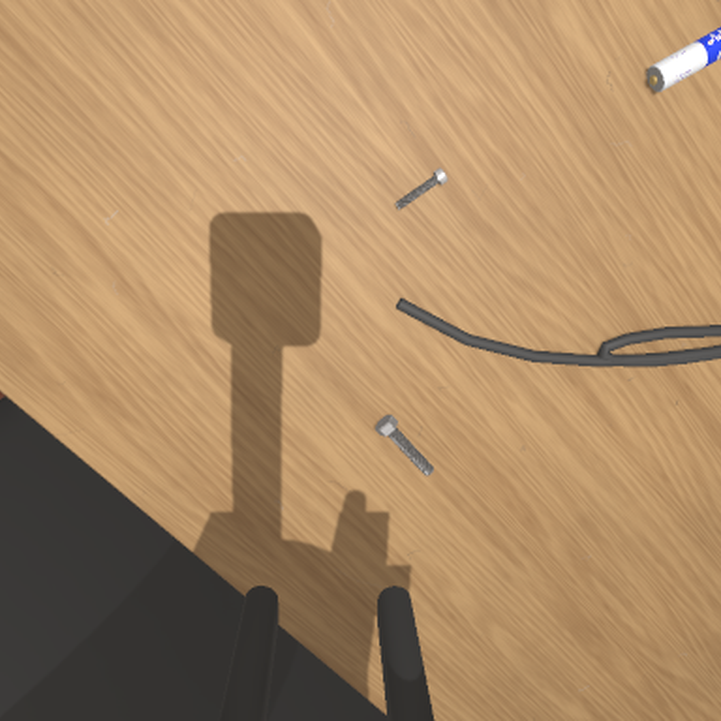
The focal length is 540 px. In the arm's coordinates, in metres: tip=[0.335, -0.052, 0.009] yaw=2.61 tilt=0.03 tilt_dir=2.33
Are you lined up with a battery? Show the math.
Battery: at (710, 47)
Where the gripper would land: (324, 439)
Error right in the image ≈ 0.143 m
Error up in the image ≈ 0.165 m
Image right, in the arm's axes = (cos(yaw), sin(yaw)) = (cos(2.61), sin(2.61)) = (-0.862, 0.507)
Image up, in the arm's axes = (-sin(yaw), cos(yaw)) = (-0.507, -0.862)
Move = error right × image right + error up × image up = 0.143 × (-0.862, 0.507) + 0.165 × (-0.507, -0.862) = (-0.207, -0.070) m
Goal = tip + move = (0.335, -0.052) + (-0.207, -0.070) = (0.128, -0.122) m
Length of the move = √((-0.207)² + (-0.070)²) = 0.219 m
Lined up (within 0.02 m)? 0.219 ≥ 0.02, so no
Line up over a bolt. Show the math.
Bolt: at (402, 444)
Where the gripper would land: (324, 439)
Error right in the image ≈ 0.036 m
Error up in the image ≈ 0.000 m
Image right, in the arm's axes = (cos(yaw), sin(yaw)) = (cos(2.61), sin(2.61)) = (-0.862, 0.507)
Image up, in the arm's axes = (-sin(yaw), cos(yaw)) = (-0.507, -0.862)
Move = error right × image right + error up × image up = 0.036 × (-0.862, 0.507) + 0.000 × (-0.507, -0.862) = (-0.031, 0.018) m
Goal = tip + move = (0.335, -0.052) + (-0.031, 0.018) = (0.304, -0.034) m
Length of the move = √((-0.031)² + 0.018²) = 0.036 m
Lined up already (within 0.02 m)? 0.036 ≥ 0.02, so no
